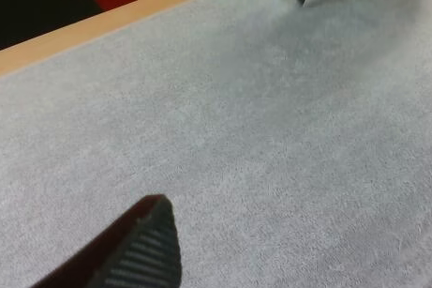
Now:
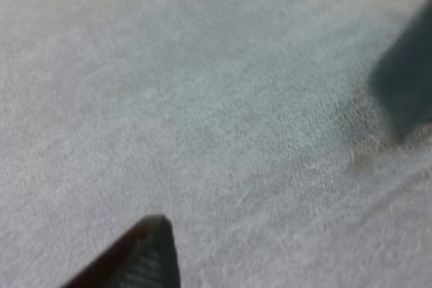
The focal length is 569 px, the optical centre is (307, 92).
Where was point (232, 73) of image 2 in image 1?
[255, 178]
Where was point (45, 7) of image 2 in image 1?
[80, 125]
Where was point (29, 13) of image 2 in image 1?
[65, 132]
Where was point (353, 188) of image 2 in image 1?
out of view
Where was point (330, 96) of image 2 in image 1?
[350, 195]
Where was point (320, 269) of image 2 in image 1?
out of view
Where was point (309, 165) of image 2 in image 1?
[333, 267]
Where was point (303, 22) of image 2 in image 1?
[320, 124]
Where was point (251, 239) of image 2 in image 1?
out of view
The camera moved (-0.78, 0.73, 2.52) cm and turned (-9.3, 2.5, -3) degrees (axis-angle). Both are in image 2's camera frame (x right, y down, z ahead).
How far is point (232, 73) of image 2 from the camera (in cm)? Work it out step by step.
Same point in image 1: (255, 178)
Lens distortion: small
Corrected for the turn = (255, 178) rotated by (9.3, -2.5, 3) degrees = (229, 82)
Disparity in y = 82 − 73 = 9 px, too small to triangulate
Depth ≈ 50.9 cm
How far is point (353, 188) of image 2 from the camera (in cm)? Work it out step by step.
Same point in image 1: out of view, so can't triangulate
Depth ≈ 46.3 cm
